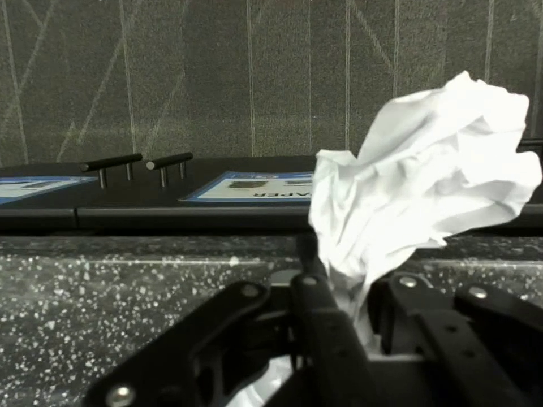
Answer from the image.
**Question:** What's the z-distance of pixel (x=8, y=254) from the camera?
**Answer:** I'd say 18.7cm.

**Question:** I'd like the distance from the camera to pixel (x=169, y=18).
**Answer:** Roughly 97.4cm.

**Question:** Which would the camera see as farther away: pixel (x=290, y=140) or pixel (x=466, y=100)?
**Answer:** Probably pixel (x=290, y=140).

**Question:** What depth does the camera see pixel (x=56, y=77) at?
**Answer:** Maybe 103.5cm.

